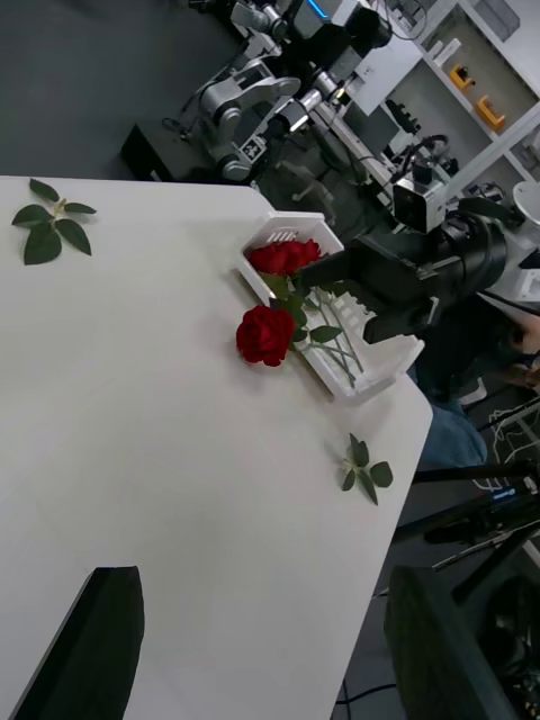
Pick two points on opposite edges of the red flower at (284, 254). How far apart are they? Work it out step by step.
Real size ≈ 6.4 cm
Edges: (283, 242), (286, 275)
Size in pixels = sqrt((286 - 283)^2 + (275 - 242)^2) = 33 px
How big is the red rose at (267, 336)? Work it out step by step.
Real size ≈ 8.3 cm
Edges: (236, 331), (291, 340)
Size in pixels = sqrt((291 - 236)^2 + (340 - 331)^2) = 56 px
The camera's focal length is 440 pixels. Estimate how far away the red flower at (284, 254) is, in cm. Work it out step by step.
Depth = focal length * real size / size in pixels = 440 * 6.4 / 33 = 85.3 cm
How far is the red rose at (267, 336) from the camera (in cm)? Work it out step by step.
Depth = focal length * real size / size in pixels = 440 * 8.3 / 56 = 65.2 cm
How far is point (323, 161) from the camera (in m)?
3.844
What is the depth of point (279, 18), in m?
1.955
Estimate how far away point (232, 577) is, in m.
0.456
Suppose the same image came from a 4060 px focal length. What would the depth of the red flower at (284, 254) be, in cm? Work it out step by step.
Depth = focal length * real size / size in pixels = 4060 * 6.4 / 33 = 787.4 cm
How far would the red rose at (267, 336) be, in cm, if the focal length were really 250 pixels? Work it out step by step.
Depth = focal length * real size / size in pixels = 250 * 8.3 / 56 = 37.1 cm
